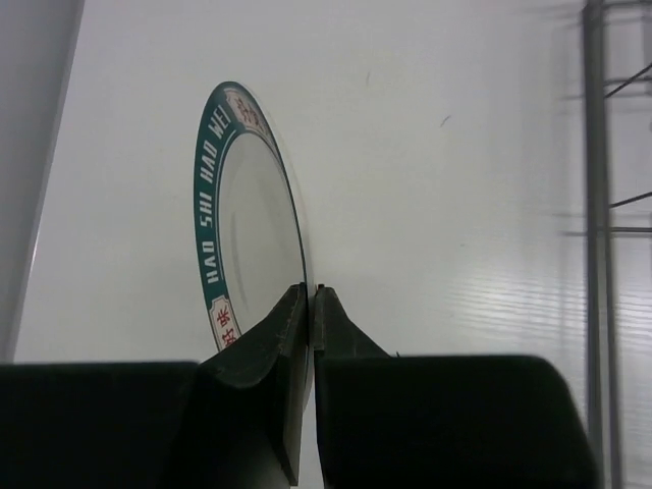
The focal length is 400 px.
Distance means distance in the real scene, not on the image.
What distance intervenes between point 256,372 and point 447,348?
265 mm

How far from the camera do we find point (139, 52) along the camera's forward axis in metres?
0.43

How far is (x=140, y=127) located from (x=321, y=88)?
0.20 meters

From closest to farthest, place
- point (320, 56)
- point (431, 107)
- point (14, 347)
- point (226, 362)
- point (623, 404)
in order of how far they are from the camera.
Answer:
1. point (226, 362)
2. point (623, 404)
3. point (431, 107)
4. point (320, 56)
5. point (14, 347)

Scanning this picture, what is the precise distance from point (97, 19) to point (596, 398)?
23.89 inches

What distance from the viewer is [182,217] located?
0.38 metres

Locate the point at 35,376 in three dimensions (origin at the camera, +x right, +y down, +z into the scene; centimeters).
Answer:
(-2.5, 1.1, 3.3)

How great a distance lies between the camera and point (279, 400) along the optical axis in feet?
0.23

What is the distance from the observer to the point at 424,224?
326mm

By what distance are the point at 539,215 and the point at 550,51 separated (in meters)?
0.14

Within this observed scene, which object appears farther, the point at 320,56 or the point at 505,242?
the point at 320,56

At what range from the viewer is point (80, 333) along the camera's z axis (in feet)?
1.28

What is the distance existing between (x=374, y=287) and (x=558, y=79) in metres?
0.22

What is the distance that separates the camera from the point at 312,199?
35.1 cm

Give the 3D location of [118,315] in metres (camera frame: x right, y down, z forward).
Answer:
(-0.204, 0.068, 0.384)

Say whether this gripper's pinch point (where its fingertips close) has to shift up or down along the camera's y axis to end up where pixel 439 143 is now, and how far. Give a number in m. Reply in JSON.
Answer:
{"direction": "up", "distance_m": 0.104}

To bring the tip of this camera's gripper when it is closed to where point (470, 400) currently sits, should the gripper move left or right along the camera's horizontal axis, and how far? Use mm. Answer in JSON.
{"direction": "right", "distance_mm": 18}

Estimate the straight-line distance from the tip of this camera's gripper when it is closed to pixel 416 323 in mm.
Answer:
188

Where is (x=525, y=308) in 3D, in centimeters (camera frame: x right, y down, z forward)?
(14.7, 4.8, 29.9)

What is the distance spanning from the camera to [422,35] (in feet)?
1.15

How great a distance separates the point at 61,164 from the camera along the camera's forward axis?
1.412ft

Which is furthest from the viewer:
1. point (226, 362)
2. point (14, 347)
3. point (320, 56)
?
point (14, 347)

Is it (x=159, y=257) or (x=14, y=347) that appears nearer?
(x=159, y=257)

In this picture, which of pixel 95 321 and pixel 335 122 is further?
pixel 95 321

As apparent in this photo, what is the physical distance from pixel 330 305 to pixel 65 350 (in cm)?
38.9

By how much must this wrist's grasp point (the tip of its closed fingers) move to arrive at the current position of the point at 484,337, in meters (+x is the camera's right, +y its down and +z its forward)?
(0.125, 0.052, 0.154)

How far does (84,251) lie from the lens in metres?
0.41
